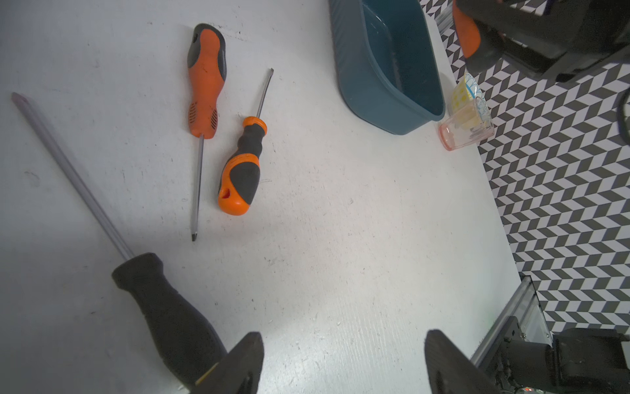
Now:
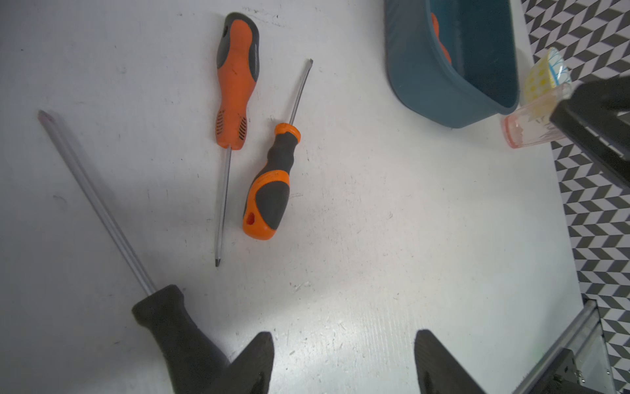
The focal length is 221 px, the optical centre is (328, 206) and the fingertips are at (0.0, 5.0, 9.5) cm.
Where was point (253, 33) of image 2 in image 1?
[220, 41]
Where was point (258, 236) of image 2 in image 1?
[233, 211]
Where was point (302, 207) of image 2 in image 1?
[271, 191]
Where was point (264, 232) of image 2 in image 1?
[239, 206]
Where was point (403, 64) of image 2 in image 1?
[351, 79]
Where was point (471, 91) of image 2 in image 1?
[407, 101]
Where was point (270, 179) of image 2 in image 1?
[242, 160]
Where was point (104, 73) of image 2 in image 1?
[77, 65]
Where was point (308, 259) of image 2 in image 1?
[280, 237]
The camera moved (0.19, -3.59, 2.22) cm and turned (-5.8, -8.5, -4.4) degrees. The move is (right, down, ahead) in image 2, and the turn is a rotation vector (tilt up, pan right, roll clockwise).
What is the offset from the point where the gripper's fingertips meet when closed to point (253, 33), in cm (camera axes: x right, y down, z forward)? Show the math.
Match in image 1: (220, 41)
Lens distortion: small, but non-square pixels can throw off triangulation
Depth ≈ 14.9 cm
Right of the camera ≈ -5.1 cm
Down from the camera ≈ -11.0 cm
Offset = (right, down, depth) − fingertips = (-5.1, -11.0, 14.9) − (0.0, 5.0, 9.5) = (-5.1, -16.0, 5.4) cm
Would closing now pinch that exact spot? no
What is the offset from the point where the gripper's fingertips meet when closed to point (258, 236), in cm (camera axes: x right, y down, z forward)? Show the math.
Match in image 1: (233, 211)
Lens distortion: small
With the camera's turn undone = (233, 211) rotated by (5.8, 8.5, 4.4) degrees = (270, 183)
Parallax in y = 183 − 236 = -53 px
Pixels from centre = 183 − 206 = -23 px
Depth = (focal length × move down − pixels from centre × move ahead) ÷ parallax = (221 × (-3.59) − (-23) × 2.22) ÷ (-53) = (-793.39 − (-51.06)) ÷ (-53) = -742.33 ÷ (-53) = 14.0 cm
Right of the camera = (x − centre x) × depth ÷ focal length = (258 − 328) × 14.0 ÷ 221 = -4.4 cm
Down from the camera = (y − centre y) × depth ÷ focal length = (236 − 206) × 14.0 ÷ 221 = 1.9 cm
Offset = (right, down, depth) − fingertips = (-4.4, 1.9, 14.0) − (0.0, 5.0, 9.5) = (-4.4, -3.1, 4.5) cm
Would closing now pinch that exact spot? no
